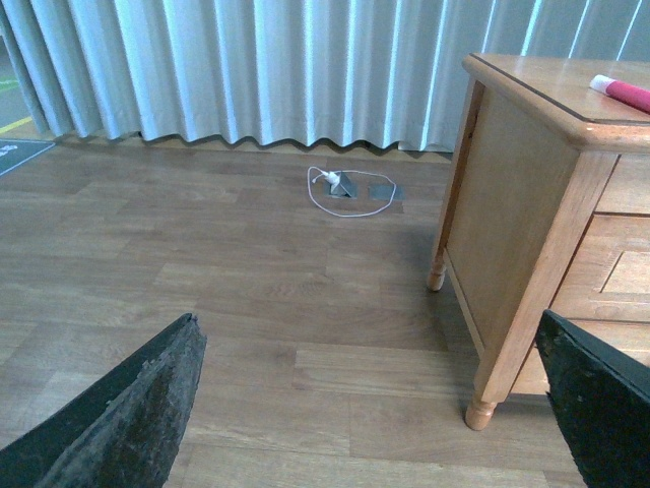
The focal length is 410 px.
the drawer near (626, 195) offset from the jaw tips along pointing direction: 303 millimetres.
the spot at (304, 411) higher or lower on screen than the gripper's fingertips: Lower.
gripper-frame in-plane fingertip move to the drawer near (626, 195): Right by 298 millimetres, down by 90 millimetres.
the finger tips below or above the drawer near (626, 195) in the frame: Below.
